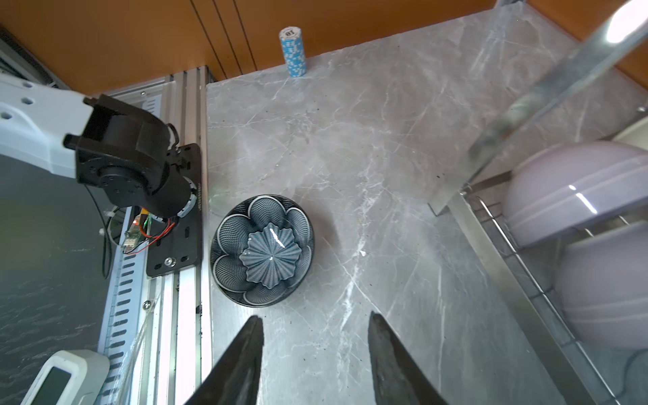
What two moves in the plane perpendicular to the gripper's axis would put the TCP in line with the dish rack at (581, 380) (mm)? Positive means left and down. [-197, 102]
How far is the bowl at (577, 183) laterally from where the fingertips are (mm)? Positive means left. -197
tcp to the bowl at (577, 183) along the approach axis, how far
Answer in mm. 98
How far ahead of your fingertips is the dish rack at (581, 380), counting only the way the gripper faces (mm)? 34
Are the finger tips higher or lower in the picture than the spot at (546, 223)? lower
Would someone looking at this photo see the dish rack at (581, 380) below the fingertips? yes
